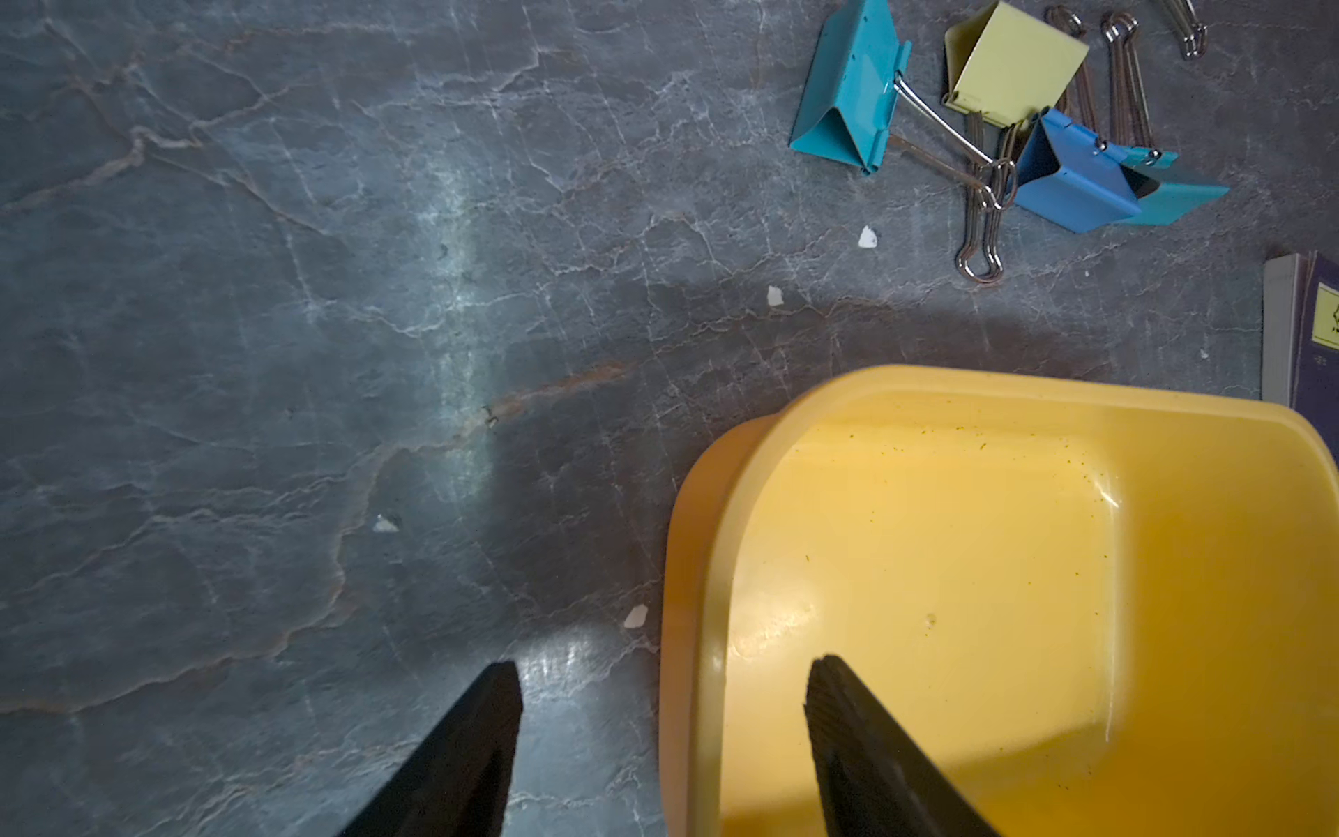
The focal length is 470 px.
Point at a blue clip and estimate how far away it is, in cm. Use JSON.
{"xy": [1076, 190], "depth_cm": 19.3}
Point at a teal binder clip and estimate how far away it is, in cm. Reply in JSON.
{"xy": [858, 85], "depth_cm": 16.3}
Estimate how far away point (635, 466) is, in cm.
15.6
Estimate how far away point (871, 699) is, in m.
0.08
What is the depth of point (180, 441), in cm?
12.1
